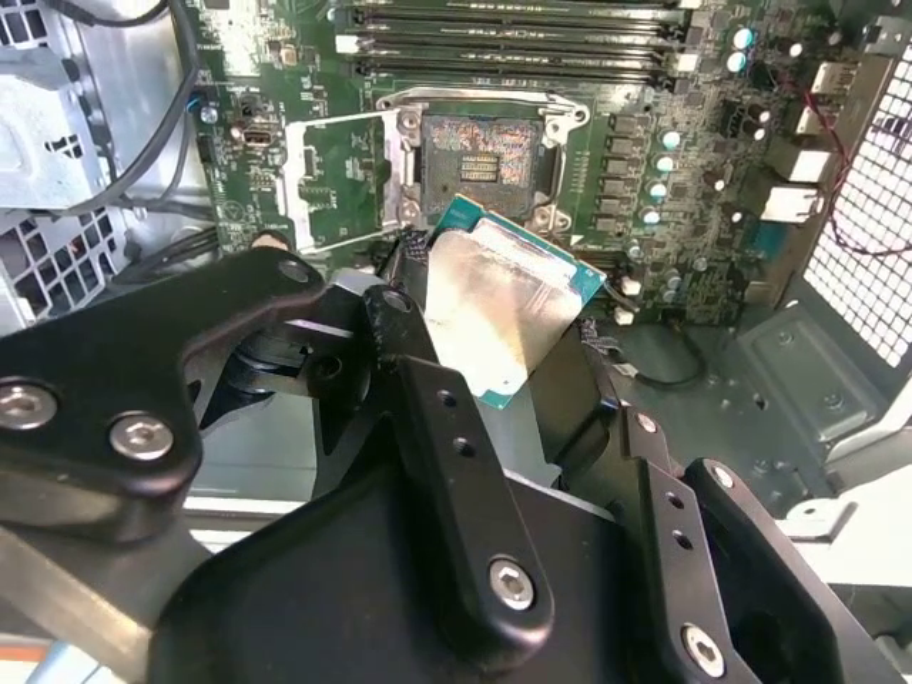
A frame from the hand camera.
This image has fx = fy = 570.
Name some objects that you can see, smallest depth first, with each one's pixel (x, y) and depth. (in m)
1. black RAM slot: [643, 34]; 0.249 m
2. black RAM slot: [626, 60]; 0.256 m
3. black RAM slot: [388, 64]; 0.259 m
4. green motherboard: [651, 143]; 0.279 m
5. metal CPU socket: [493, 161]; 0.281 m
6. black cable: [701, 366]; 0.306 m

